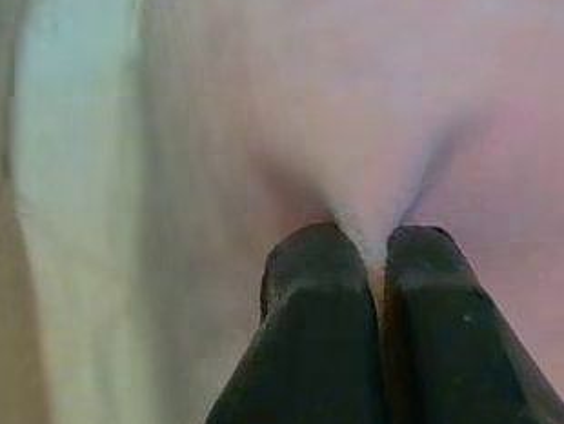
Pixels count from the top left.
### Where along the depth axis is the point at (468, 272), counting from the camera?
8.3cm

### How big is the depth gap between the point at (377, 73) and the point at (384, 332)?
4.6cm

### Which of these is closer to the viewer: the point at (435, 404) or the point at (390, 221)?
the point at (435, 404)

